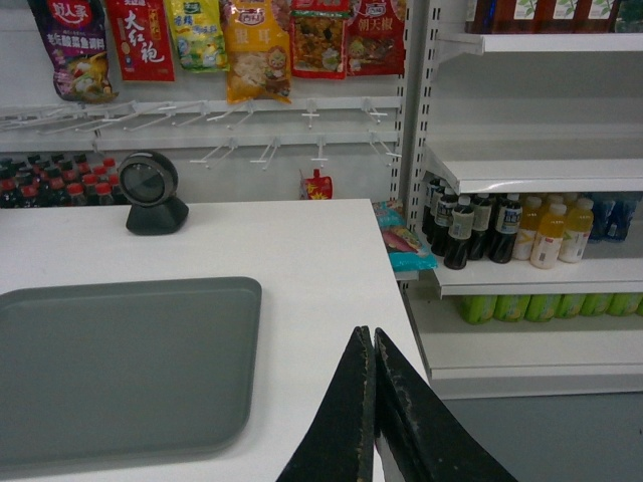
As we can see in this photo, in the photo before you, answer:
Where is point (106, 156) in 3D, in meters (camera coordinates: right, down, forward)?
(-0.662, -0.274, 1.194)

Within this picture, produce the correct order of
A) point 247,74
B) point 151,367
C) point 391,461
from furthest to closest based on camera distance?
1. point 247,74
2. point 151,367
3. point 391,461

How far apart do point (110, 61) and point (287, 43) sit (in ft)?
1.56

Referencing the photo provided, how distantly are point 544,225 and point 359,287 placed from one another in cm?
77.0

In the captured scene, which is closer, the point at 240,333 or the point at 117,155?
the point at 240,333

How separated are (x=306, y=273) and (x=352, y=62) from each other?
732 millimetres

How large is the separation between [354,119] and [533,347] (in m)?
0.88

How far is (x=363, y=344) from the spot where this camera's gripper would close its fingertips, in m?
0.01

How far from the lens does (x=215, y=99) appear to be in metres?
1.13

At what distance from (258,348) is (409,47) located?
97.2 cm

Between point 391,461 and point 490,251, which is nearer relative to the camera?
point 391,461

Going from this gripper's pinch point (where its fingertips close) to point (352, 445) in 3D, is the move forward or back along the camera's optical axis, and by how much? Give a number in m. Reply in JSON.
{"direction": "back", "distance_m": 0.037}

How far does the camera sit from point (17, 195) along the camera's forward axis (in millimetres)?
1012

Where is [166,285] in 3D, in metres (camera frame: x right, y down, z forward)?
(-0.217, 0.051, 0.535)

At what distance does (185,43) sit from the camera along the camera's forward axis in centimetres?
102.1

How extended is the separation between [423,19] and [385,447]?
121.5 cm

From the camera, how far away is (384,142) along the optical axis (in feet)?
4.01

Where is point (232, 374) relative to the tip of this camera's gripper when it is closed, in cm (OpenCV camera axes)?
(-10.9, 10.8, 31.4)

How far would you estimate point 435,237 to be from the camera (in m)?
1.18

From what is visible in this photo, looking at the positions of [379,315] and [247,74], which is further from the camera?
[247,74]

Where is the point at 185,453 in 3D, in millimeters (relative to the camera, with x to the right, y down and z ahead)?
(-122, 175, 340)

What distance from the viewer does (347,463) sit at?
0.201 ft

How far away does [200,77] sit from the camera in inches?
43.41

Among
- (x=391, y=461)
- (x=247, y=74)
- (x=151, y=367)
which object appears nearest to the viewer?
(x=391, y=461)

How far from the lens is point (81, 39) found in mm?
998

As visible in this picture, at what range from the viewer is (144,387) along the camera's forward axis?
402 mm

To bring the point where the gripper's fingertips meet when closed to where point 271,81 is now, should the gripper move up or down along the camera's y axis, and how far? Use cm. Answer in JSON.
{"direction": "up", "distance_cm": 46.4}
